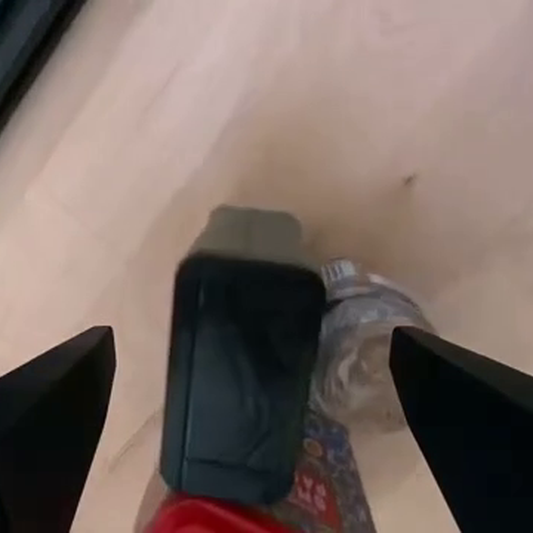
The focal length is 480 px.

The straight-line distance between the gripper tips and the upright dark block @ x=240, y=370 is 0.5 in.
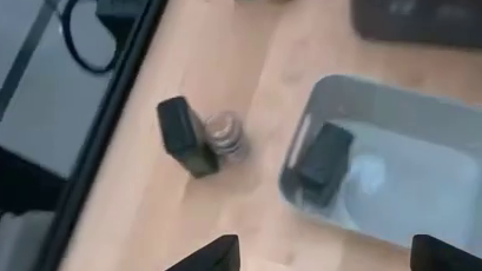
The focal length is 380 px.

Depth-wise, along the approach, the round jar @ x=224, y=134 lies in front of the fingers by 11.2 in.
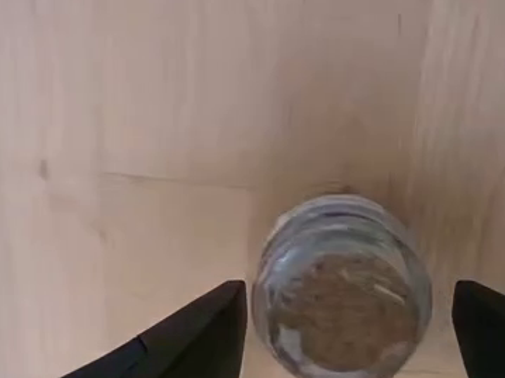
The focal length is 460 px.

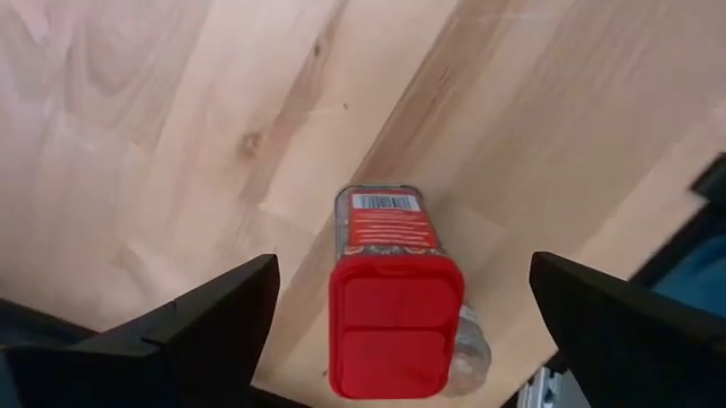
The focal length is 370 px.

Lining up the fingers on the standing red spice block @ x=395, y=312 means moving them 0.0 in to the left and 0.9 in down.
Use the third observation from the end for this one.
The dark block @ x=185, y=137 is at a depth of 14.2 in.
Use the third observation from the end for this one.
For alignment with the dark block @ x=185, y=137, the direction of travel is left.
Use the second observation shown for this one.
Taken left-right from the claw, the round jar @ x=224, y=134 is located 3.0 in to the left.
